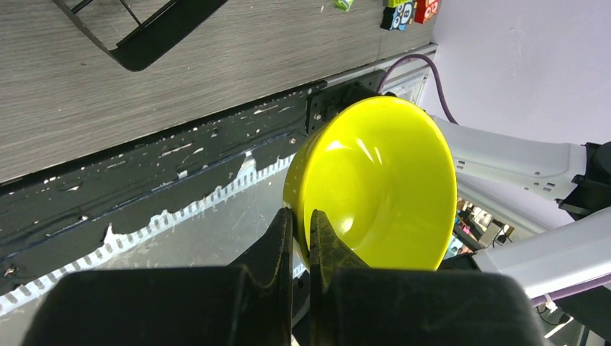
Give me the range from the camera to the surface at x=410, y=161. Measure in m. 0.193 m
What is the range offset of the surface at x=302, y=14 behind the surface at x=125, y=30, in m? 0.124 m
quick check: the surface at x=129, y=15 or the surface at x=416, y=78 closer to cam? the surface at x=129, y=15
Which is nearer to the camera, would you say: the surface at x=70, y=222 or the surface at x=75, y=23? the surface at x=75, y=23
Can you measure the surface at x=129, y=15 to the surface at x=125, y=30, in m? 0.012 m
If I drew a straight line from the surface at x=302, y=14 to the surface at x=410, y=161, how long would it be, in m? 0.272 m
